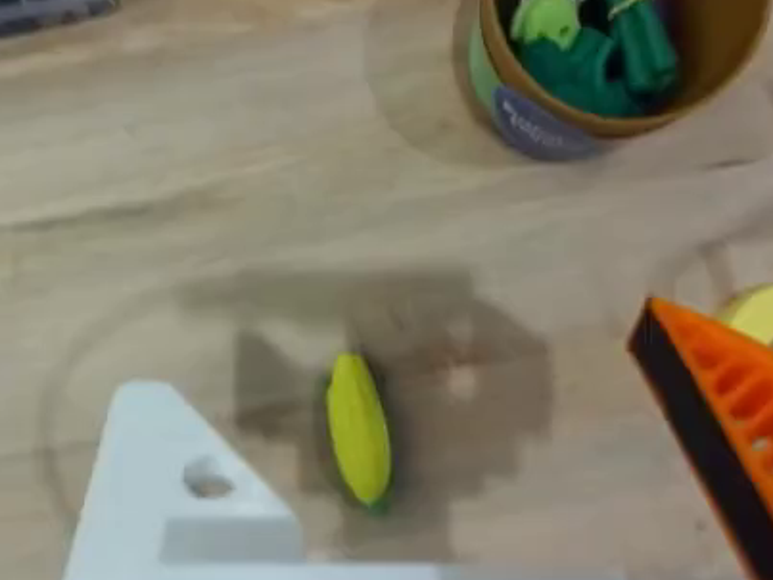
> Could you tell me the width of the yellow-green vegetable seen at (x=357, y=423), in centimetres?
3.3 centimetres
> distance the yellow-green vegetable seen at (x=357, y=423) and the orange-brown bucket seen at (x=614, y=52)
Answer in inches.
10.3 inches
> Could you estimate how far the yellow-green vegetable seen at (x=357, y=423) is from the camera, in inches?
15.8 inches
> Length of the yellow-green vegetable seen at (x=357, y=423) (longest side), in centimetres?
8.8 centimetres
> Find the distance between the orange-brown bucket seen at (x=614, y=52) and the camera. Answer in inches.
15.9 inches
